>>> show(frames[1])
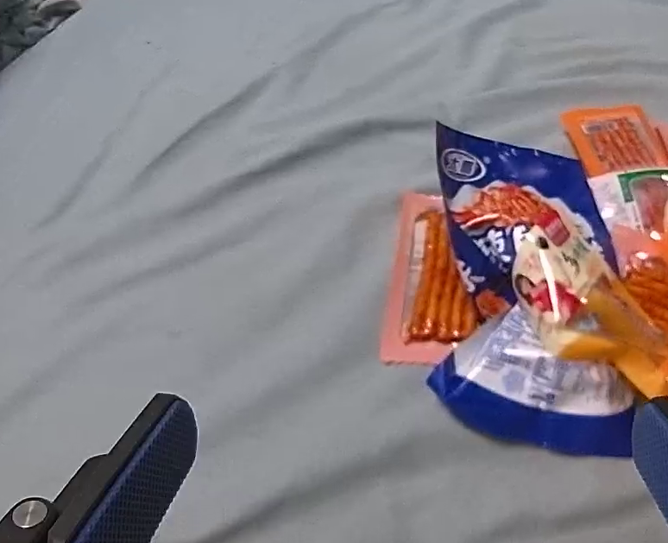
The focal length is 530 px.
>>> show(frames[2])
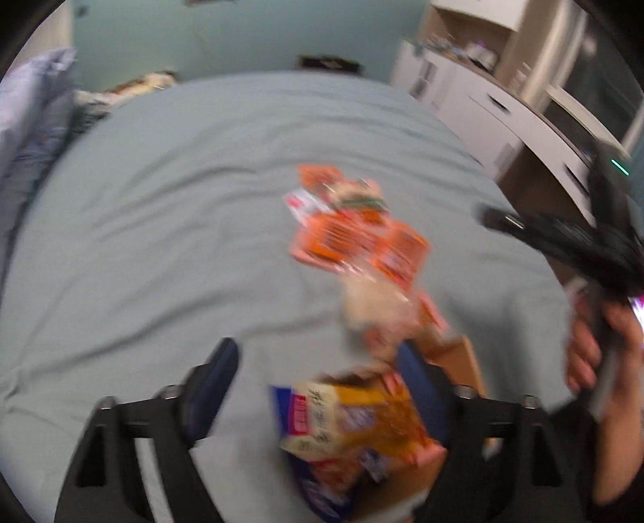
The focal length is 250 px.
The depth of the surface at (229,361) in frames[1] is 0.280m.
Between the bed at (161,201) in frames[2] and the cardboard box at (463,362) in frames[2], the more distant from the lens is the bed.
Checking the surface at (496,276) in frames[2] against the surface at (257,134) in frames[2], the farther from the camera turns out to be the surface at (257,134) in frames[2].
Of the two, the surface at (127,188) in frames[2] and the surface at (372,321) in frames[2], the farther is the surface at (127,188) in frames[2].
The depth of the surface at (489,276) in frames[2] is 0.341m.
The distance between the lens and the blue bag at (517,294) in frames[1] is 0.231m.
